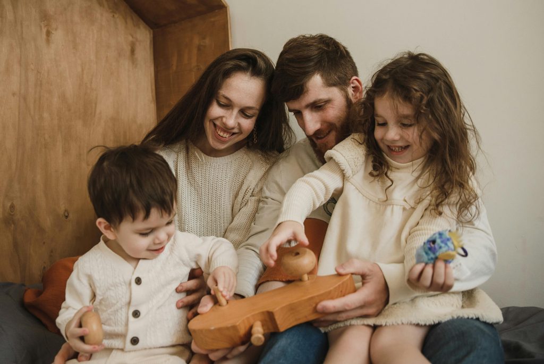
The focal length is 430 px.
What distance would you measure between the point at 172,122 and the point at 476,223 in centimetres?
97

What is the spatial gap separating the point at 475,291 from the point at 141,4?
1604 millimetres

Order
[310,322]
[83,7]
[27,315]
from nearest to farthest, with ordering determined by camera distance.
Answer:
[310,322] → [27,315] → [83,7]

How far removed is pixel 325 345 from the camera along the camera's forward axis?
0.97 m

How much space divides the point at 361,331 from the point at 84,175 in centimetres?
117

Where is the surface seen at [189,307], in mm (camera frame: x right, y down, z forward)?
(-201, 308, 1052)

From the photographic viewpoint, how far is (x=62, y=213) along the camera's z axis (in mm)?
1515

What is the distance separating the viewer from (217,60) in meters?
1.35

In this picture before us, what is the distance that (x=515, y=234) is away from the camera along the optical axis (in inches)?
54.2

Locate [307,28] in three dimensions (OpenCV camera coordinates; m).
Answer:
(0.14, -0.58, 1.63)

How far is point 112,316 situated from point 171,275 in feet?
0.51

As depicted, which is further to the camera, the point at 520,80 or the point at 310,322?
the point at 520,80

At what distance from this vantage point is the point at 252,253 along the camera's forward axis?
119cm

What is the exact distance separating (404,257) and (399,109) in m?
0.35

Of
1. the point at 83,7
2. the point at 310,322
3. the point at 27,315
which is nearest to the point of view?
the point at 310,322

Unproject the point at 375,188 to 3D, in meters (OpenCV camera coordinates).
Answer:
(0.27, 0.02, 1.12)

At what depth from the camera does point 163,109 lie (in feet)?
6.24

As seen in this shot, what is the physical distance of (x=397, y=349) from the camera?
82 centimetres

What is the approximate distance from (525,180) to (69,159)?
5.05ft

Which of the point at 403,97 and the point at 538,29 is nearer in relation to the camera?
the point at 403,97

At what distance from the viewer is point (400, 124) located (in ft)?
3.38

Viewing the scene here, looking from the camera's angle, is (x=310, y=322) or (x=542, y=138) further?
(x=542, y=138)

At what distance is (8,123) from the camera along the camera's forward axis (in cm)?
134
